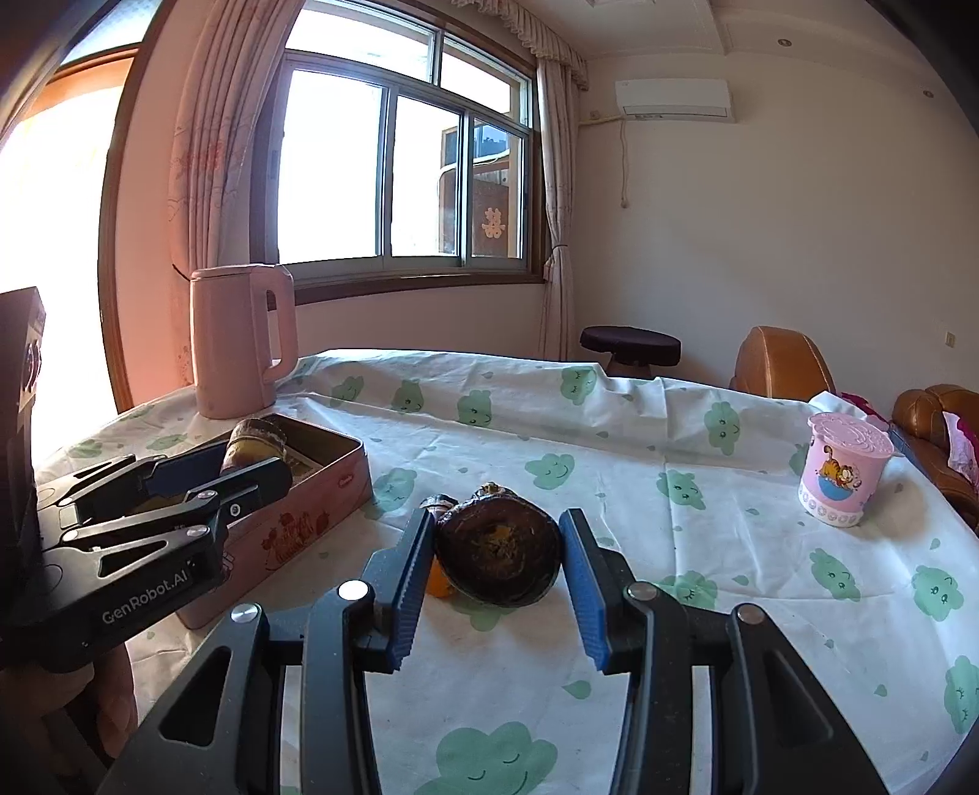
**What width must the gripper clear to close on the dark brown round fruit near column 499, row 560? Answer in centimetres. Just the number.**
4

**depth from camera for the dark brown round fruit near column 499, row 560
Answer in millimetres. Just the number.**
108

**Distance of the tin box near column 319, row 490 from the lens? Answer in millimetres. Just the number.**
246

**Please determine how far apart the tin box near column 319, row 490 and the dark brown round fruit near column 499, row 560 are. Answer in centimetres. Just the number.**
19

